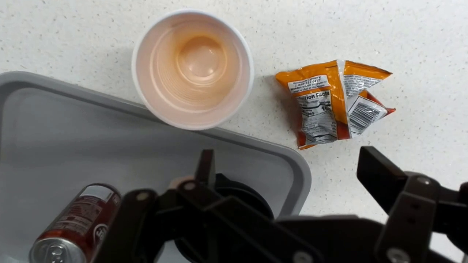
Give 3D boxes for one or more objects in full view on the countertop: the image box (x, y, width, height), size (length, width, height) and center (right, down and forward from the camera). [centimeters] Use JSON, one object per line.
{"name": "orange snack bag", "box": [276, 60, 119, 89], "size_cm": [10.5, 10.4, 6.3], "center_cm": [11.5, -3.7, 30.7]}

